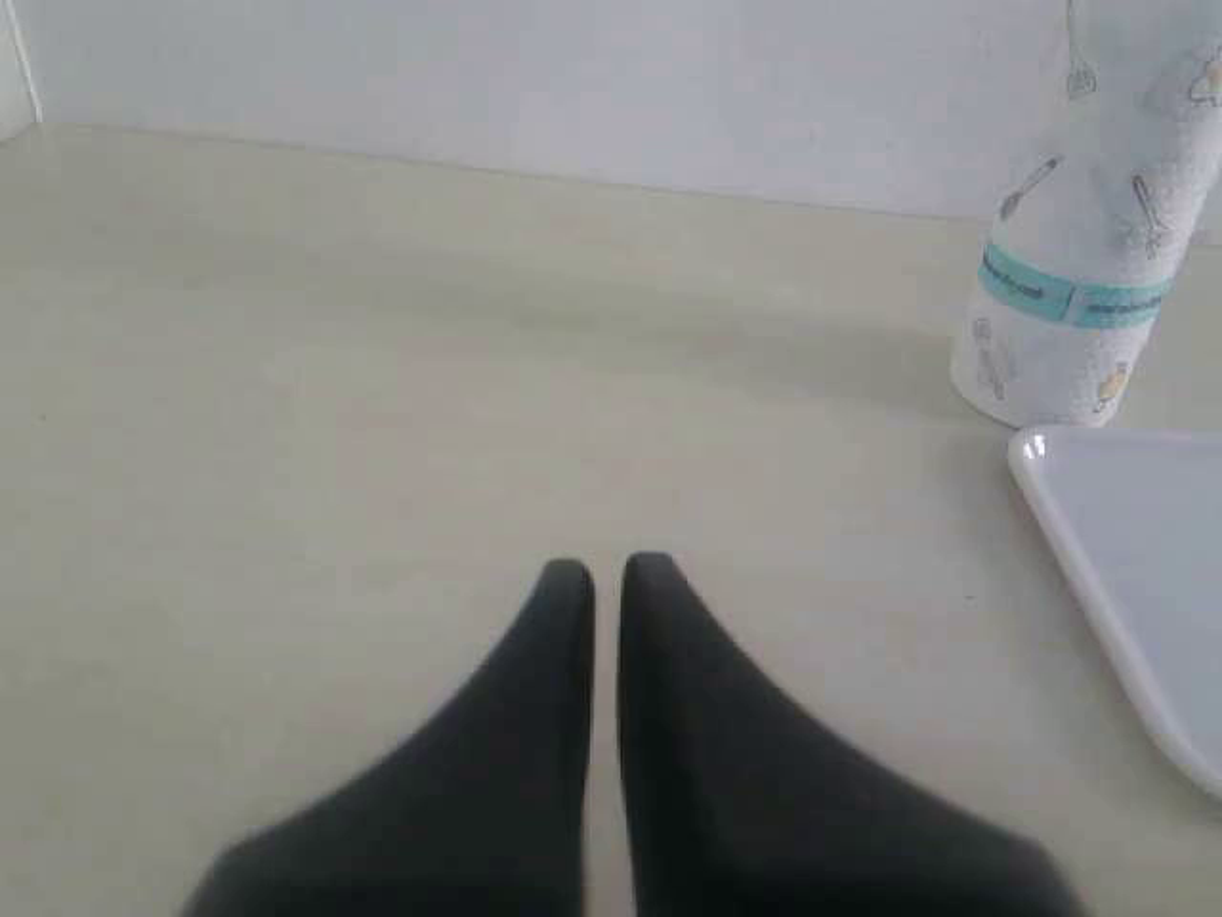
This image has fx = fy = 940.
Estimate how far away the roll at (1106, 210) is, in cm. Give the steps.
Actual size: about 7.4 cm
Endpoints: (1022, 181), (1192, 240)
Size in pixels = sqrt((1192 - 1022)^2 + (240 - 181)^2) = 180 px
Distance from the camera = focal length * actual size / size in pixels = 940 * 7.4 / 180 = 38.6 cm
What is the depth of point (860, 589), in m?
0.343
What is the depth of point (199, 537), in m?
0.340
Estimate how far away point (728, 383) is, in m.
0.449
